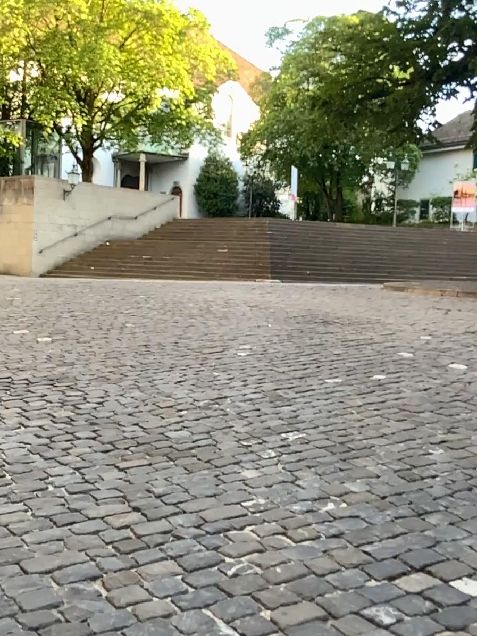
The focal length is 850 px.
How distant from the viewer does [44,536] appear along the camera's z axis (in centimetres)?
338

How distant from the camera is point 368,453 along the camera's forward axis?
15.3ft

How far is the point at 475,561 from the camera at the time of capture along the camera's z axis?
3.30 metres

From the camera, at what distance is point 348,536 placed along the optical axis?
3.51m

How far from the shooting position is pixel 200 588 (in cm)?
300

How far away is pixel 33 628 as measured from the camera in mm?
2653

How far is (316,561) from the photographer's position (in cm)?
327

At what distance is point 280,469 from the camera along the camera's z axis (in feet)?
14.3

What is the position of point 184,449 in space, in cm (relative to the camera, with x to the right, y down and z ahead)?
(-30, 72, 464)

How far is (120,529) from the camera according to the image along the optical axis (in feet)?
11.5
